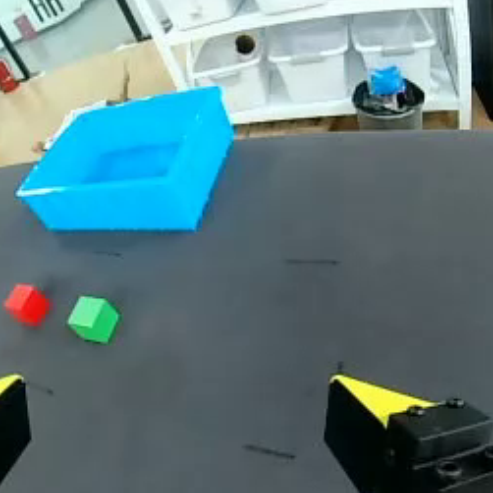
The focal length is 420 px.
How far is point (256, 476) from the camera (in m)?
0.237
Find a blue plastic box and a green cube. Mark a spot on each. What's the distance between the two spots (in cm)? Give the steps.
Blue plastic box: pixel (136, 164), depth: about 54.2 cm
Green cube: pixel (93, 319), depth: about 35.0 cm
Difference in the image plane: about 17.0 cm
Depth difference = 54.2 - 35.0 = 19.2 cm
Total distance = sqrt(difference in the image plane^2 + depth difference^2) = sqrt(17.0^2 + 19.2^2) = 25.6 cm
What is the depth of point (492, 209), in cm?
29.4
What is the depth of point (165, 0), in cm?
132.2
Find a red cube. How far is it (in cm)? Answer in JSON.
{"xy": [28, 305], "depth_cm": 40.4}
